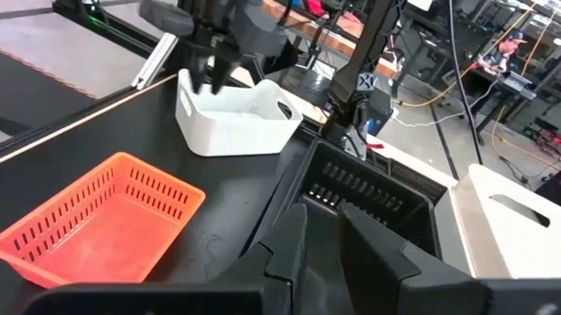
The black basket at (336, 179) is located 6.2 inches from the end effector's fingertips.
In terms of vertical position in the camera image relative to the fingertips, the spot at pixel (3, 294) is further down.
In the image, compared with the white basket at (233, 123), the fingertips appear lower.
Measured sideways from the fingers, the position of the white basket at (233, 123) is 4.5 inches left.
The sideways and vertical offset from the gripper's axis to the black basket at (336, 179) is 0.8 inches right and 1.8 inches down.
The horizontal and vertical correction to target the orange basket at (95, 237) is 8.9 inches left and 4.9 inches down.
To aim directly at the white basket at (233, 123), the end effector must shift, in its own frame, down.
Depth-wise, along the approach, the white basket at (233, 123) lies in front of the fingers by 14.6 inches.
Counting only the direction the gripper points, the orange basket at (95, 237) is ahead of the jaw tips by 7.2 inches.
